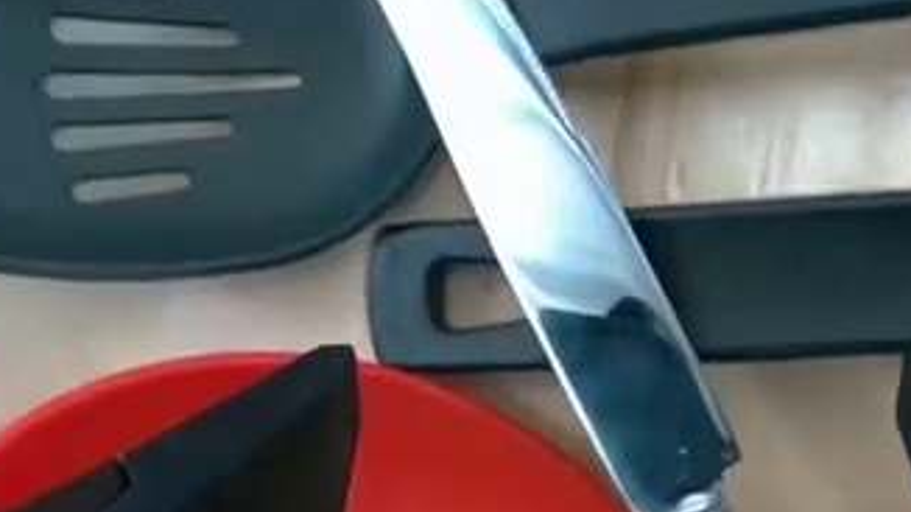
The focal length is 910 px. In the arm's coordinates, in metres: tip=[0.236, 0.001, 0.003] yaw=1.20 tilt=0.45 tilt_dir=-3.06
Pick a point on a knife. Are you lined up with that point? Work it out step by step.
Knife: pixel (546, 202)
Where the gripper would land: (633, 384)
Offset right in the picture: about -0.008 m
Offset up in the picture: about 0.021 m
Picture right, in the arm's axes = (cos(yaw), sin(yaw)) = (cos(1.20), sin(1.20)) = (0.362, 0.932)
Picture up, in the arm's axes = (-sin(yaw), cos(yaw)) = (-0.932, 0.362)
Move = offset right * picture right + offset up * picture up = -0.008 * (0.362, 0.932) + 0.021 * (-0.932, 0.362) = (-0.022, 0.000) m
New position = tip + move = (0.236, 0.001) + (-0.022, 0.000) = (0.214, 0.001) m
Distance to move = sqrt((-0.022)^2 + 0.000^2) = 0.022 m
Lined up (within 0.02 m)? 0.022 >= 0.02, so no
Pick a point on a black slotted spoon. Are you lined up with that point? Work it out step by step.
Black slotted spoon: pixel (85, 90)
Where the gripper would land: (633, 384)
Offset right in the picture: about -0.078 m
Offset up in the picture: about 0.040 m
Picture right, in the arm's axes = (cos(yaw), sin(yaw)) = (cos(1.20), sin(1.20)) = (0.362, 0.932)
Picture up, in the arm's axes = (-sin(yaw), cos(yaw)) = (-0.932, 0.362)
Move = offset right * picture right + offset up * picture up = -0.078 * (0.362, 0.932) + 0.040 * (-0.932, 0.362) = (-0.066, -0.058) m
New position = tip + move = (0.236, 0.001) + (-0.066, -0.058) = (0.170, -0.057) m
Distance to move = sqrt((-0.066)^2 + (-0.058)^2) = 0.088 m
Lined up (within 0.02 m)? 0.088 >= 0.02, so no
